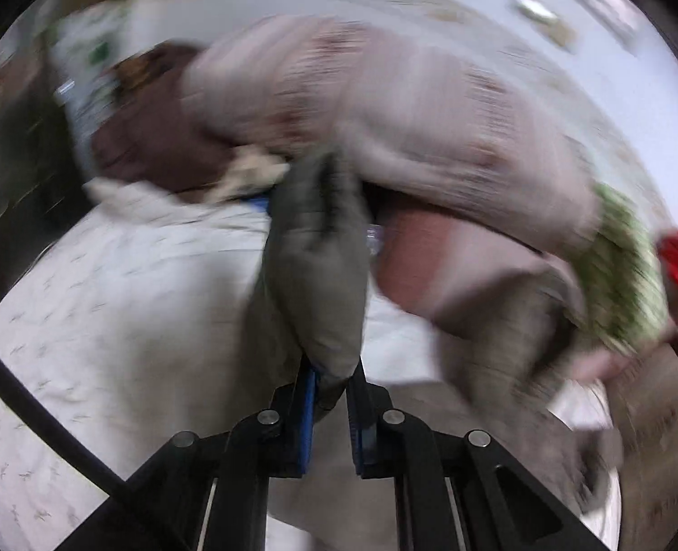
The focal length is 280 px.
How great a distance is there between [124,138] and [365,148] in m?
0.411

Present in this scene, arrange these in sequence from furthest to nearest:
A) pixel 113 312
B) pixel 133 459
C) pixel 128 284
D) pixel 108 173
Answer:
pixel 108 173 > pixel 128 284 > pixel 113 312 > pixel 133 459

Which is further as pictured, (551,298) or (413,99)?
(551,298)

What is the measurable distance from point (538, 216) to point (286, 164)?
43.2cm

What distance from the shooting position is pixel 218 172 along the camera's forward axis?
1.194 ft

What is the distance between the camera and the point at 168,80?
31.6cm

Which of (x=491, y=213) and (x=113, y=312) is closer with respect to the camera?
(x=113, y=312)

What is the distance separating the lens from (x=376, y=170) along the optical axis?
0.391m

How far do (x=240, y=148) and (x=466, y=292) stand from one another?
444 millimetres

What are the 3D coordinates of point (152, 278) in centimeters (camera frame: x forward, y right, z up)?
(32.1, -25.6, -0.1)

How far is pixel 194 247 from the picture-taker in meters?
0.375

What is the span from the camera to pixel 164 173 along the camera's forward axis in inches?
13.81

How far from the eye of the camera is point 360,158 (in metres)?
0.382

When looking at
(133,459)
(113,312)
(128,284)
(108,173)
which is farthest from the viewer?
(108,173)

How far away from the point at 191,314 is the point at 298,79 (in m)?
0.354

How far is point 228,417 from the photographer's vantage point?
244mm

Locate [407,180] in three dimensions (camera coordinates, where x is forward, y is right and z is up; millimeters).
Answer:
(390, 102, 143)

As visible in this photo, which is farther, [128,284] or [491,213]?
[491,213]

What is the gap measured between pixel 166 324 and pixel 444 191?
0.429 m

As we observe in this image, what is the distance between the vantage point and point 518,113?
358 mm

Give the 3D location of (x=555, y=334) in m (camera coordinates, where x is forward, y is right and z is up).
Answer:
(0.408, 0.421, -0.106)

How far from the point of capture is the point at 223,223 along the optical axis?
1.371 feet

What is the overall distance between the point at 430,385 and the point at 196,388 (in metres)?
0.299
